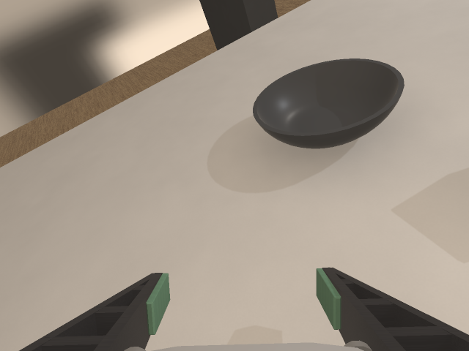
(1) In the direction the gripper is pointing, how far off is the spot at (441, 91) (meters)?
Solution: Approximately 0.102 meters.
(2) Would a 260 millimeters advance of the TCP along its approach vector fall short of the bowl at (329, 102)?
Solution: no
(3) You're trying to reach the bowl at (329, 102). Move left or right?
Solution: Right, judging by the image.
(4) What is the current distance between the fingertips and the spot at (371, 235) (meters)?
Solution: 0.070 meters, roughly.
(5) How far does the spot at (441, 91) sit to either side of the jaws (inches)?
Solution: Should be 5.5 inches right.
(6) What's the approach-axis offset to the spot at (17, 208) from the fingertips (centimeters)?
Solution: Approximately 16.0 centimeters.
